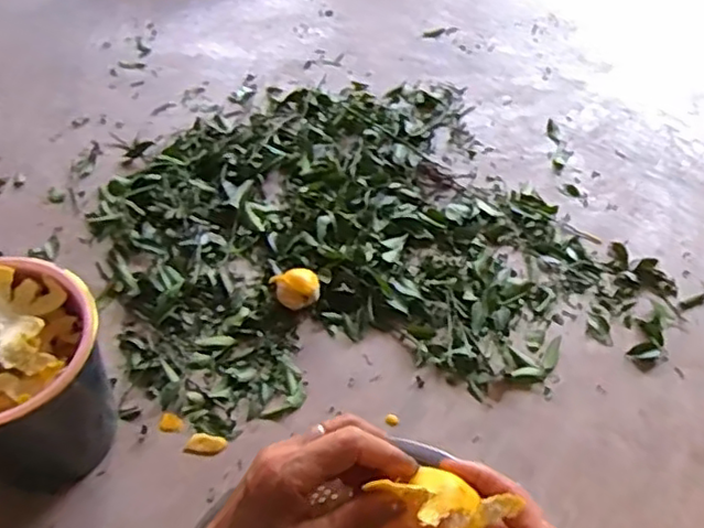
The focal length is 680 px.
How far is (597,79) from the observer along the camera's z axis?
1.499 meters

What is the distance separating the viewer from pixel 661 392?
3.319 feet

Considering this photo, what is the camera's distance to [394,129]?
1.341m

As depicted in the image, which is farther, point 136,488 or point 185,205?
point 185,205

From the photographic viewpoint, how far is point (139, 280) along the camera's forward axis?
1.081 metres

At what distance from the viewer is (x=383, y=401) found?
0.983 m

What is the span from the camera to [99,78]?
140.9 centimetres

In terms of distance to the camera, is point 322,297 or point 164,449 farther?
point 322,297

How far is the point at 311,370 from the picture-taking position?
1006 millimetres

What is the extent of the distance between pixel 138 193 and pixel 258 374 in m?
0.412

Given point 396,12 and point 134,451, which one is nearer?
point 134,451

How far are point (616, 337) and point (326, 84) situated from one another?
766 mm

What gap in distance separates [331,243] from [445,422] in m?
0.361

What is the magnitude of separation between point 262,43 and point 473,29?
49.0 centimetres

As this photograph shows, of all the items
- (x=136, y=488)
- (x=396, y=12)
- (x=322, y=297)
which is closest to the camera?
(x=136, y=488)

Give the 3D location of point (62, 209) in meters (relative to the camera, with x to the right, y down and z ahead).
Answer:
(-0.492, -0.091, 1.178)

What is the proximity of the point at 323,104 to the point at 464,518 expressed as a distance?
1.125 metres

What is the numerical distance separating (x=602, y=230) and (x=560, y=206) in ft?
0.283

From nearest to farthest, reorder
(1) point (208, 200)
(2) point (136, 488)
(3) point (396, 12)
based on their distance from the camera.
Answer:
(2) point (136, 488) → (1) point (208, 200) → (3) point (396, 12)

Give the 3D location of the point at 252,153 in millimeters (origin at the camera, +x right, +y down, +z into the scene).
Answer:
(-182, -202, 1270)

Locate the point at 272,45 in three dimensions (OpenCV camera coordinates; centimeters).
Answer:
(-17.2, -47.4, 151.5)

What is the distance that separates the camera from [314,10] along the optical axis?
5.245 feet

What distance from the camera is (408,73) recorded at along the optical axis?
1.469 m
